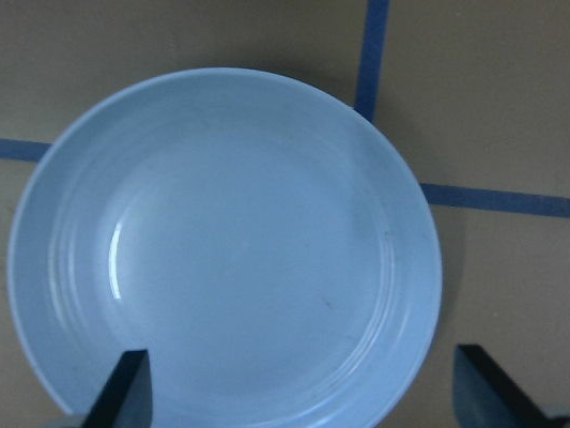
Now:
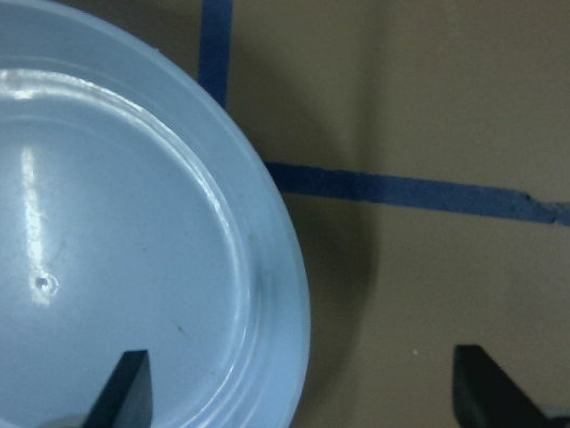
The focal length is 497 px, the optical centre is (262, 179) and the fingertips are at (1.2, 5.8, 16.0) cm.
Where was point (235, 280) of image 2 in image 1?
[374, 266]
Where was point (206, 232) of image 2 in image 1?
[355, 232]
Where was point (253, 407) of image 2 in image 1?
[384, 358]
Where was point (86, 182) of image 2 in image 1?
[268, 196]
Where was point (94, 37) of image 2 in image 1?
[296, 98]
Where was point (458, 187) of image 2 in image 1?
[526, 196]
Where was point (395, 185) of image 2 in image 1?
[483, 196]
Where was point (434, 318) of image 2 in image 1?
[508, 290]
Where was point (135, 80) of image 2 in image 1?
[316, 126]
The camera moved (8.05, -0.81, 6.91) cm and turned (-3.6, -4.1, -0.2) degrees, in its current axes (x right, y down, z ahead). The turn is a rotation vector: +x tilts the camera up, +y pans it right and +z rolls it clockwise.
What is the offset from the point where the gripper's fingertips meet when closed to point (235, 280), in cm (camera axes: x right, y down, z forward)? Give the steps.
Same point in image 1: (374, 266)
Lens distortion: small
With the camera's turn undone = (374, 266) rotated by (3.6, 4.1, 0.2) degrees = (411, 236)
Shift in x = 411 − 235 = 176 px
Pixels from centre = 411 − 262 = 149 px
Depth = (focal length × move right − pixels from centre × move ahead) ÷ shift = (497 × 8.05 − 149 × 6.91) ÷ 176 = (4000.85 − 1029.59) ÷ 176 = 2971.26 ÷ 176 = 16.9 cm
Right of the camera = (x − centre x) × depth ÷ focal length = (235 − 262) × 16.9 ÷ 497 = -0.9 cm
Down from the camera = (y − centre y) × depth ÷ focal length = (280 − 179) × 16.9 ÷ 497 = 3.4 cm
From the fingertips = (right, down, depth) − fingertips = (-0.9, 3.4, 16.9) − (1.2, 5.8, 16.0) = (-2.1, -2.4, 0.9) cm
Would closing now pinch that exact spot? no
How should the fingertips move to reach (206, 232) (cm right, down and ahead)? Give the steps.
Same point in image 1: (355, 232)
Lens distortion: small
With the camera's turn undone = (355, 232) rotated by (3.6, 4.1, 0.2) degrees = (392, 202)
Shift in x = 392 − 206 = 186 px
Pixels from centre = 392 − 262 = 130 px
Depth = (focal length × move right − pixels from centre × move ahead) ÷ shift = (497 × 8.05 − 130 × 6.91) ÷ 186 = (4000.85 − 898.3) ÷ 186 = 3102.55 ÷ 186 = 16.7 cm
Right of the camera = (x − centre x) × depth ÷ focal length = (206 − 262) × 16.7 ÷ 497 = -1.9 cm
Down from the camera = (y − centre y) × depth ÷ focal length = (232 − 179) × 16.7 ÷ 497 = 1.8 cm
From the fingertips = (right, down, depth) − fingertips = (-1.9, 1.8, 16.7) − (1.2, 5.8, 16.0) = (-3.1, -4.0, 0.7) cm
Would closing now pinch that exact spot? no
